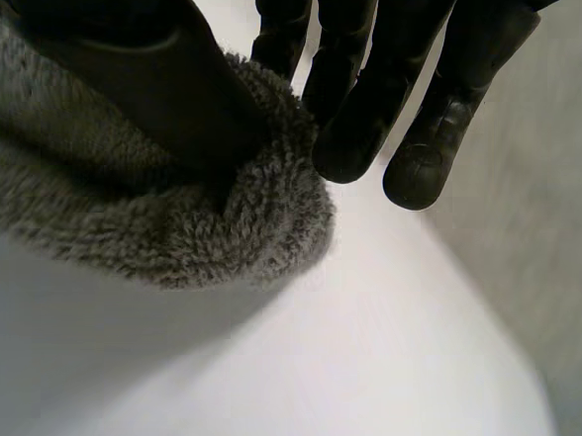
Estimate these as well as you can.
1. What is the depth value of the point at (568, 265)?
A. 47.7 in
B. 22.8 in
B.
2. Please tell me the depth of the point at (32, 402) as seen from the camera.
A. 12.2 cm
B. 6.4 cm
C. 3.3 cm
A.
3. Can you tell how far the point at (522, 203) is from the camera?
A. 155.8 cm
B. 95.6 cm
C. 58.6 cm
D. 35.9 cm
C.
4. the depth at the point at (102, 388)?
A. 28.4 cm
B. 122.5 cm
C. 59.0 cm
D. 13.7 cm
D.
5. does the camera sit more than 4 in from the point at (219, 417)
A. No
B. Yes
B.
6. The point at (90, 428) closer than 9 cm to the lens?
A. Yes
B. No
B.
